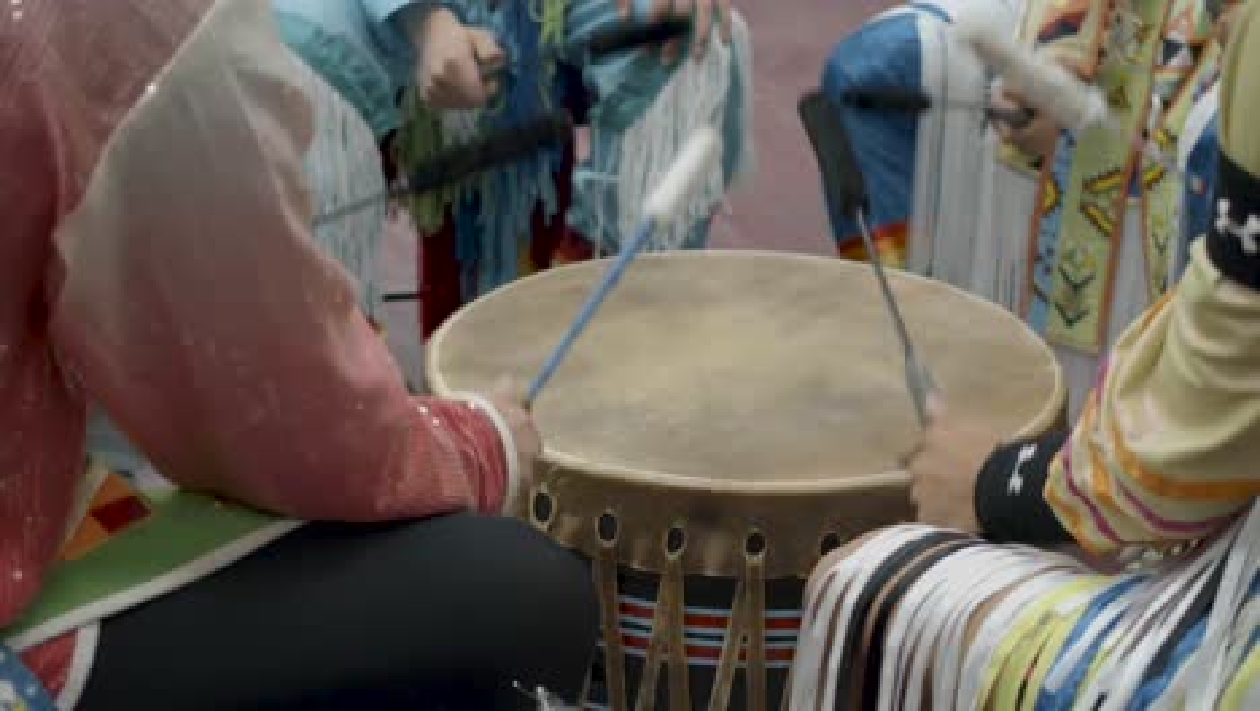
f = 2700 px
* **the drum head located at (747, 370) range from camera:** 2.84 meters
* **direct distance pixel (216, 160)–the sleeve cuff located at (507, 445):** 0.45 meters
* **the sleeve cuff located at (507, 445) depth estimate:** 2.41 meters
